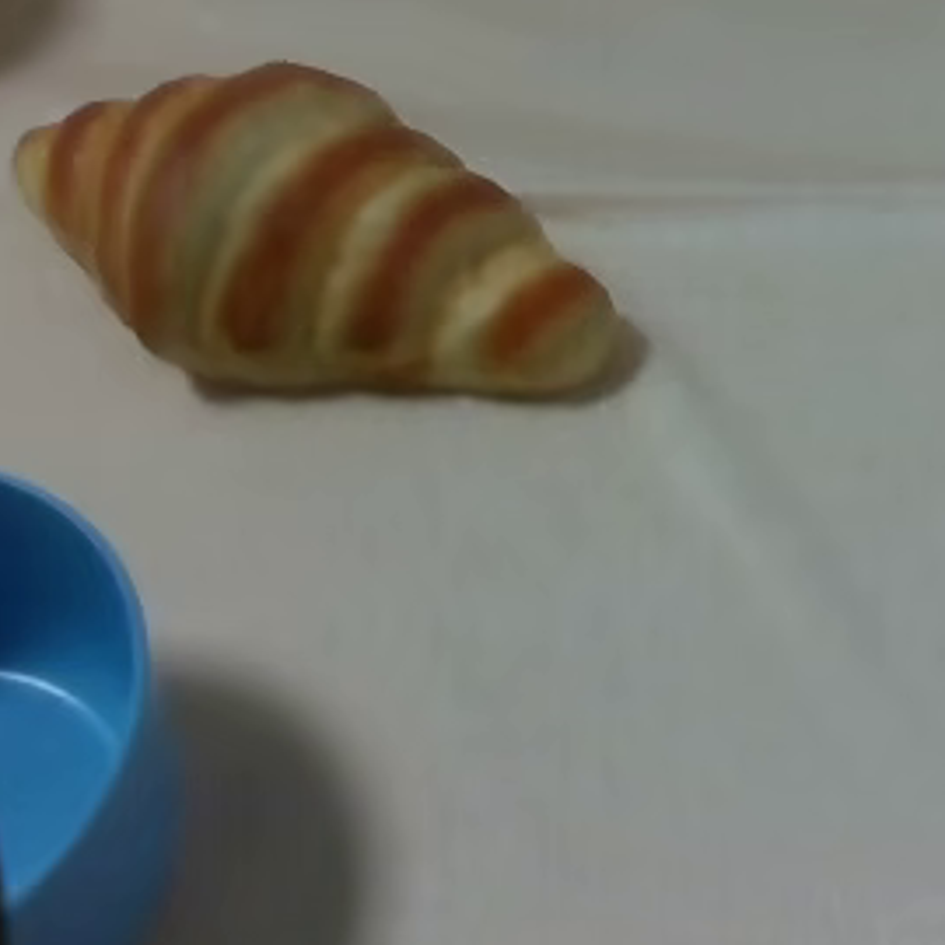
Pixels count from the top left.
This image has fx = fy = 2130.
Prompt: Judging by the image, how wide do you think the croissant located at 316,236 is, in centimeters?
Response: 7 cm

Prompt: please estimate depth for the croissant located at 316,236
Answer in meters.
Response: 0.47 m

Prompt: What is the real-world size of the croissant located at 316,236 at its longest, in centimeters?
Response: 12 cm

